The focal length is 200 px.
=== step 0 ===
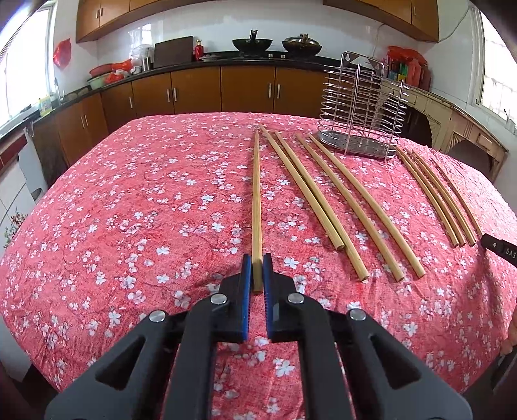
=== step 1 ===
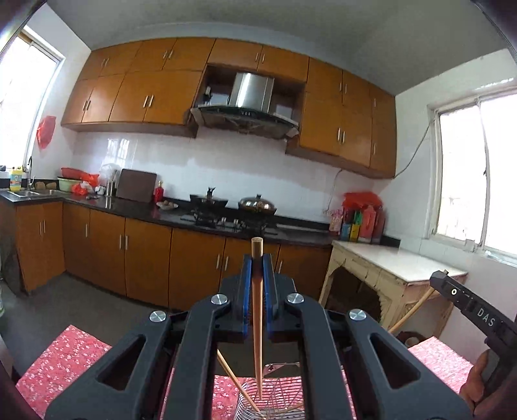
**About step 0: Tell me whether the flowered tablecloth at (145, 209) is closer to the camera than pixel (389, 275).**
No.

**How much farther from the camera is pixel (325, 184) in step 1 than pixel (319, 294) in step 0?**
1804 millimeters.

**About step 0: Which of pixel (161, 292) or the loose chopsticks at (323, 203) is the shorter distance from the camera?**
Pixel (161, 292).

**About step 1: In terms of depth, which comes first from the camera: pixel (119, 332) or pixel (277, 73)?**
Pixel (119, 332).

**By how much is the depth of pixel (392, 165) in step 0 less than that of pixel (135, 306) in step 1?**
929 millimeters.

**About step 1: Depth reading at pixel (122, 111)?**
~1260 millimeters.

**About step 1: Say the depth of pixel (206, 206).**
~1429 millimeters.

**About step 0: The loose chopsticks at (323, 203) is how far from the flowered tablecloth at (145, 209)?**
~162 millimeters.

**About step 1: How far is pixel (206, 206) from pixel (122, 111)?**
~1142 millimeters.

